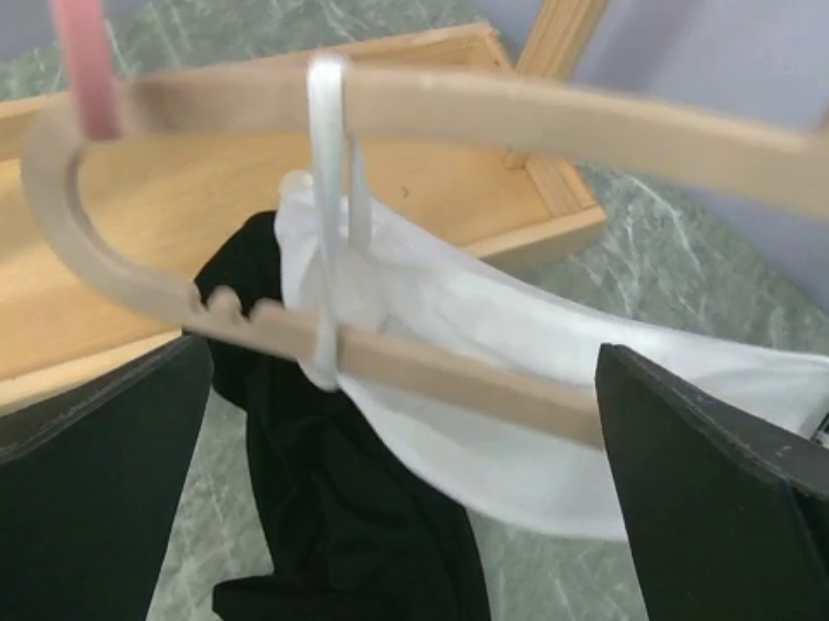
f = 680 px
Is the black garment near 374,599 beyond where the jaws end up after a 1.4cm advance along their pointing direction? Yes.
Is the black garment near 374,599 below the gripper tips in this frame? Yes.
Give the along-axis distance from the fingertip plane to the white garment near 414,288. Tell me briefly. Around 9.3cm forward.
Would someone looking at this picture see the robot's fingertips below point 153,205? Yes.
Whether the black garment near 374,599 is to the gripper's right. No.
